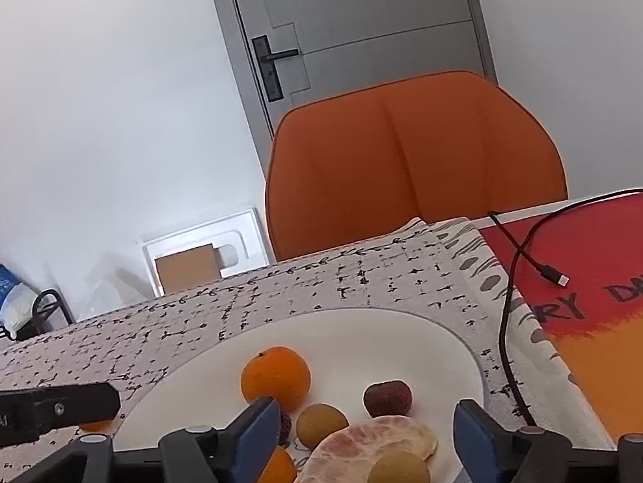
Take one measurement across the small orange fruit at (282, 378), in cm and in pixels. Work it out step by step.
Physical span ≈ 4.0 cm
Opposite edges: (243, 368), (310, 386)
Span in the image = sqrt((310 - 243)^2 + (386 - 368)^2) = 69 px
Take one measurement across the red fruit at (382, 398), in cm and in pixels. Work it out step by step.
Physical span ≈ 2.6 cm
Opposite edges: (363, 399), (412, 397)
Span in the image = sqrt((412 - 363)^2 + (399 - 397)^2) = 49 px
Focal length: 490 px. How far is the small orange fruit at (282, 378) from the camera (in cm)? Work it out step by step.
Depth = focal length * physical span / span in the image = 490 * 4.0 / 69 = 28.4 cm
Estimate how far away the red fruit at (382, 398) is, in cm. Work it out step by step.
Depth = focal length * physical span / span in the image = 490 * 2.6 / 49 = 26.0 cm
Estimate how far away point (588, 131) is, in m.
1.087
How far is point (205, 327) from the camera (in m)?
0.426
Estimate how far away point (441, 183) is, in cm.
77.9
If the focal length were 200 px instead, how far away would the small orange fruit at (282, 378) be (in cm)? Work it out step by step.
Depth = focal length * physical span / span in the image = 200 * 4.0 / 69 = 11.6 cm
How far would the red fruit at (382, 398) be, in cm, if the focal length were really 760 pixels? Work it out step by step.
Depth = focal length * physical span / span in the image = 760 * 2.6 / 49 = 40.3 cm
